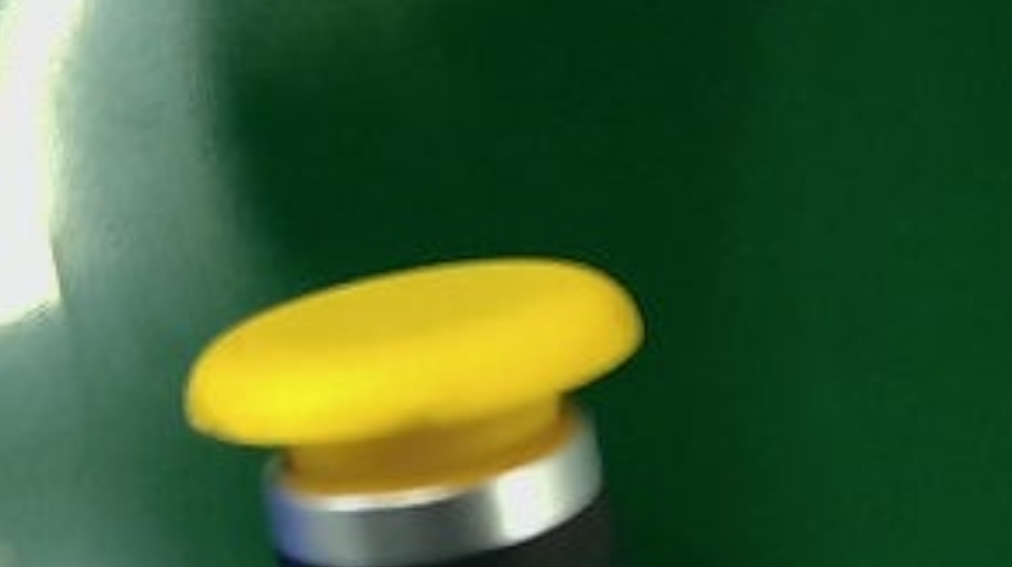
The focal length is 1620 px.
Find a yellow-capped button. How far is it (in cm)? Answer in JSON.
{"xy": [428, 376], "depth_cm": 15.1}
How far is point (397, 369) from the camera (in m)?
0.15
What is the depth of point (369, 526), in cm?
14.5
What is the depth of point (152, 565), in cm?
24.9
